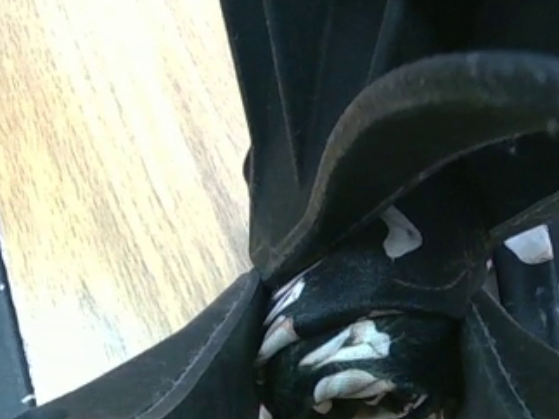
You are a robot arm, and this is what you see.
Input: what depth is pixel x=54, y=83 at
Measure in centimetres. Tell me briefly.
Output: About 20.8 centimetres from the camera.
Input: What depth would a depth sensor at the camera report for pixel x=191, y=360? Measure in centimetres. Tell me briefly.
Output: I'd estimate 10.0 centimetres.
Input: Taking 20 centimetres as the threshold, is pixel x=262, y=390 beyond it from the camera?
Output: No
Input: Does the camera see pixel x=132, y=400 from a shorter distance than pixel x=533, y=250?
Output: Yes
